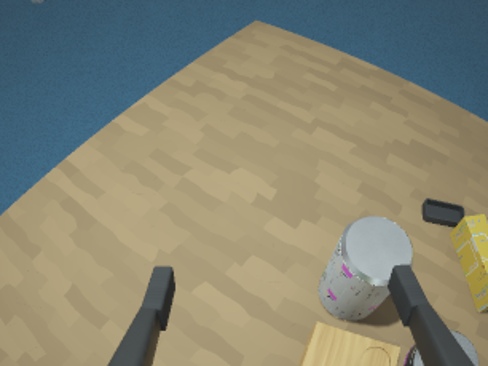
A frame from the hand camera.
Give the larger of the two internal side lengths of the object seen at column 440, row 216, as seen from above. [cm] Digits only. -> 6
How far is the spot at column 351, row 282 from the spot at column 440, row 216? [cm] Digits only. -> 24
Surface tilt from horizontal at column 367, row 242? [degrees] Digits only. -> 0
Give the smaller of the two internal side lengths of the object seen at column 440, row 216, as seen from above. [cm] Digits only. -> 3
